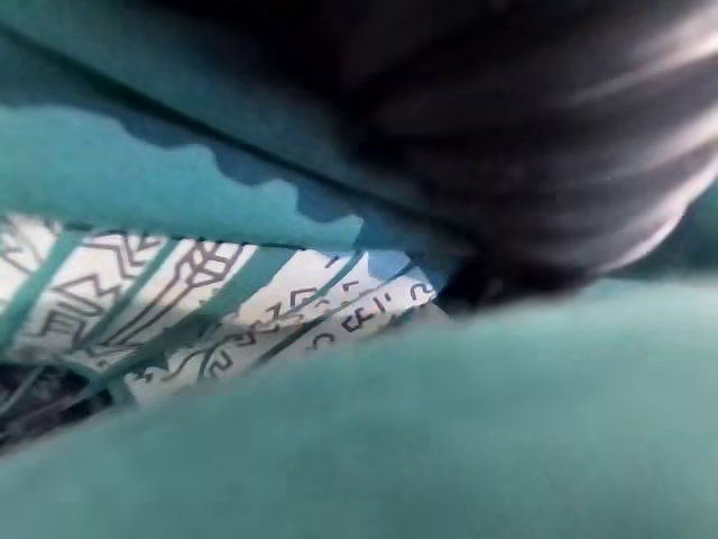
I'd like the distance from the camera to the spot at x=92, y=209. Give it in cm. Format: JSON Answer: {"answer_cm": 6.1}
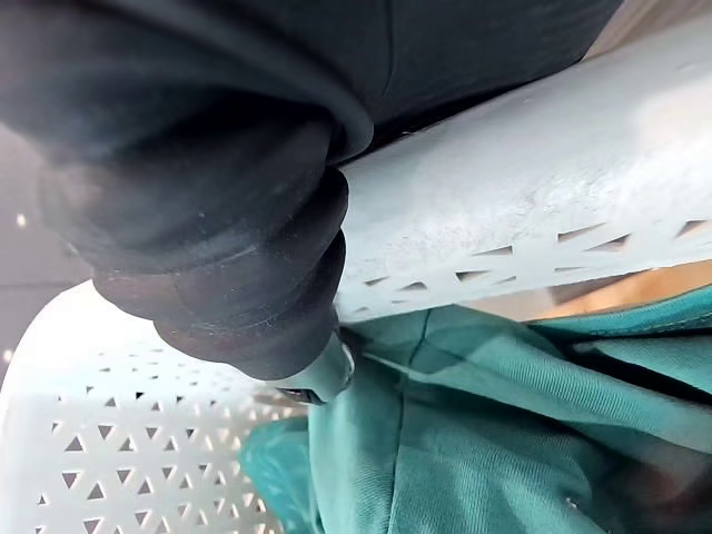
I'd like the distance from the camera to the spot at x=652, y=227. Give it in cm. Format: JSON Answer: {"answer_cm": 6.7}
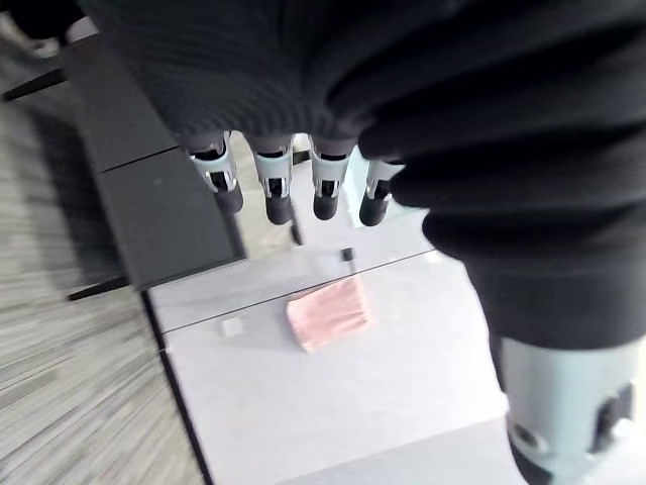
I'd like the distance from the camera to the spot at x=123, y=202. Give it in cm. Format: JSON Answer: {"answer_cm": 89.3}
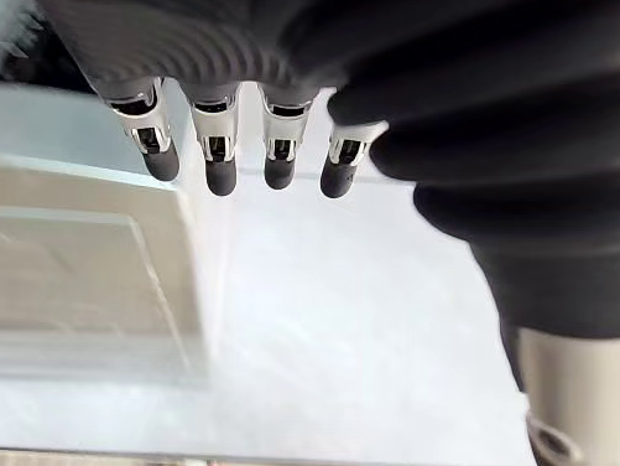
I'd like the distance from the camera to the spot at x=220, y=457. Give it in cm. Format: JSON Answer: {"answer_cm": 56.1}
